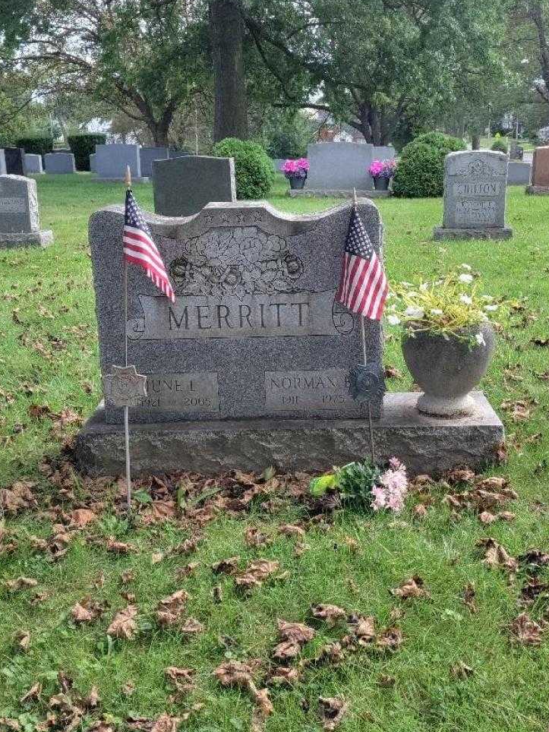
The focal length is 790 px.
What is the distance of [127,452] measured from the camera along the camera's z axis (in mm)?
4493

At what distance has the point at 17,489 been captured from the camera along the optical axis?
489 cm

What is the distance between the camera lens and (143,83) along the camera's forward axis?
29.2 m

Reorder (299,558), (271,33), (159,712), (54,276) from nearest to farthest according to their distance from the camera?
(159,712) < (299,558) < (54,276) < (271,33)

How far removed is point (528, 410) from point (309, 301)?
197 cm

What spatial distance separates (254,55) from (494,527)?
25.2m

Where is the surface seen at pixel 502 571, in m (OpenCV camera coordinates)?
(1.09, 0.98, 3.80)

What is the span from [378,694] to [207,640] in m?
0.79

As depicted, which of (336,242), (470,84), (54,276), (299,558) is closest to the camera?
(299,558)

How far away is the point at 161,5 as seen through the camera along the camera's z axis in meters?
25.4

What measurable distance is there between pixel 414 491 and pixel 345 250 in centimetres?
148

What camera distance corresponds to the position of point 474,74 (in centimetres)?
2906

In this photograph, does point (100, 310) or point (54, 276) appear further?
point (54, 276)

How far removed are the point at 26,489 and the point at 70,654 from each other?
5.55 ft

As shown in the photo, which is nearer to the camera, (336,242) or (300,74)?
(336,242)

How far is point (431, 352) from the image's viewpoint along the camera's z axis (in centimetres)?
479

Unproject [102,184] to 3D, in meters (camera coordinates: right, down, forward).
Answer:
(-6.54, -6.87, 29.91)

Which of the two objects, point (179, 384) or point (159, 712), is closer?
point (159, 712)

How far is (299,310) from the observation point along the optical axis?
4961 mm

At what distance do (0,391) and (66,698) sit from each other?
12.9ft

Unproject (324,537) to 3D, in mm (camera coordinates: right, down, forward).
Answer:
(265, 904, 4187)

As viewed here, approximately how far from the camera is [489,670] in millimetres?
3158

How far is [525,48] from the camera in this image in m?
44.8
